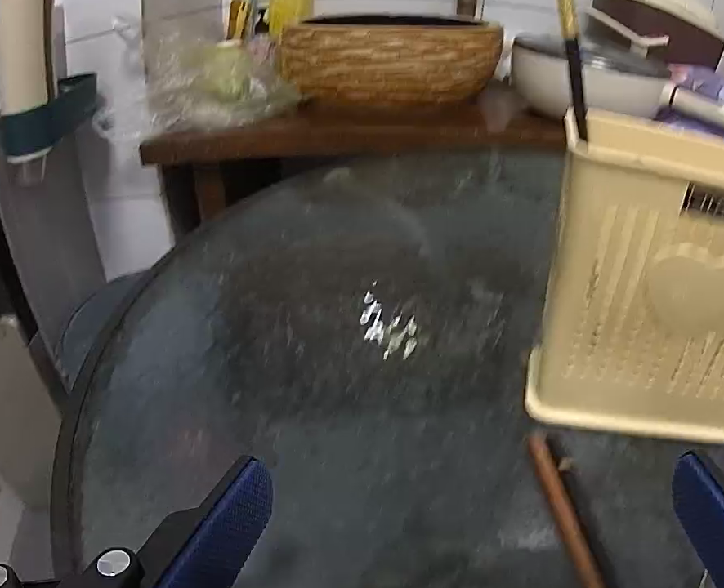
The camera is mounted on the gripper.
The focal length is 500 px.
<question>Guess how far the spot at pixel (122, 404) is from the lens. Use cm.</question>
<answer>29.0</answer>
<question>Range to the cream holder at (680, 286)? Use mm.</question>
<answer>188</answer>
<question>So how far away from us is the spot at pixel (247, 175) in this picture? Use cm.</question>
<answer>84.1</answer>
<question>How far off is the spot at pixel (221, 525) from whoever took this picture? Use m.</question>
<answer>0.087</answer>
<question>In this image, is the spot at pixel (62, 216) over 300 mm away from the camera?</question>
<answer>Yes</answer>
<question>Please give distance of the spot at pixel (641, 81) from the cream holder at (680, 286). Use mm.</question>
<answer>627</answer>
